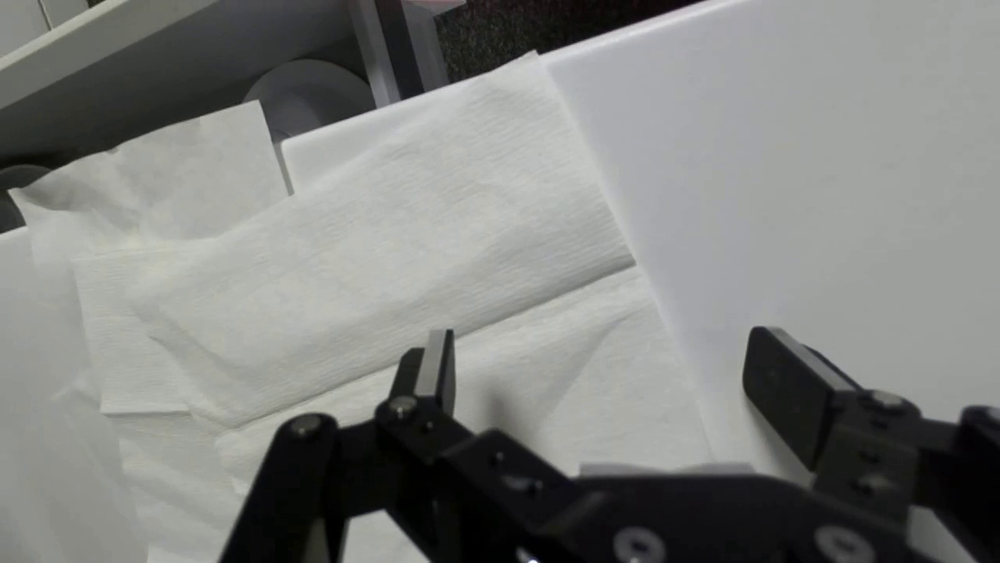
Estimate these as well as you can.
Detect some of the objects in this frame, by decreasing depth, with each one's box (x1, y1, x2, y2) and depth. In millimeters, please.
- white paper towel: [109, 413, 242, 563]; 265 mm
- white paper towel: [73, 242, 197, 414]; 251 mm
- white paper towel: [10, 102, 288, 350]; 208 mm
- white paper towel: [216, 267, 711, 491]; 179 mm
- white paper towel: [134, 57, 633, 428]; 175 mm

